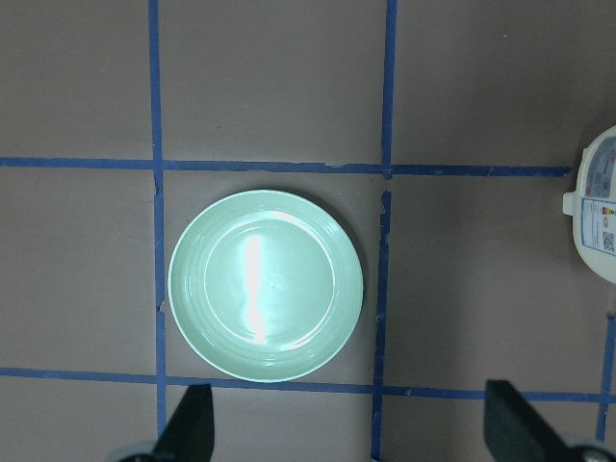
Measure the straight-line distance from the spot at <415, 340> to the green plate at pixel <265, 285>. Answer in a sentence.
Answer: The distance of the spot at <415, 340> from the green plate at pixel <265, 285> is about 17cm.
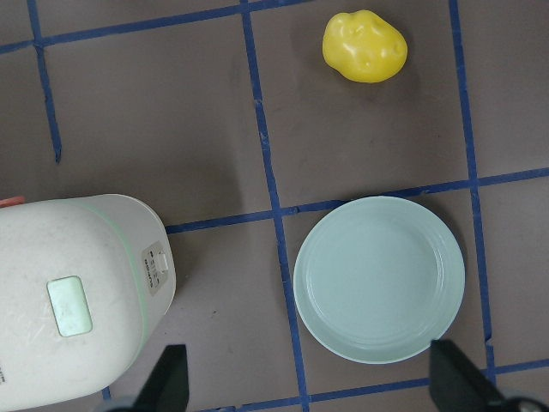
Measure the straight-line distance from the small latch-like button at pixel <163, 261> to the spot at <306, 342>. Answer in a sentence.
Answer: The distance of the small latch-like button at pixel <163, 261> from the spot at <306, 342> is about 21cm.
